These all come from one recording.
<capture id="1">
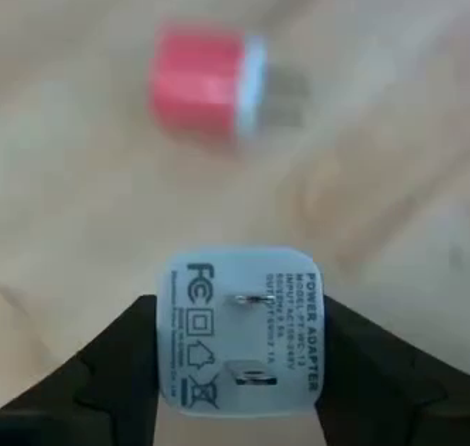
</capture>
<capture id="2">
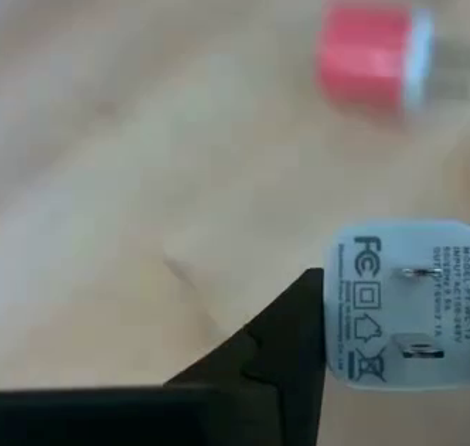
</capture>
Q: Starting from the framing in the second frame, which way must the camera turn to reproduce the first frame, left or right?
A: right
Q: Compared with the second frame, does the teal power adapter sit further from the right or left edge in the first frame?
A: right
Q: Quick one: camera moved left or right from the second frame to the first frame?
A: right
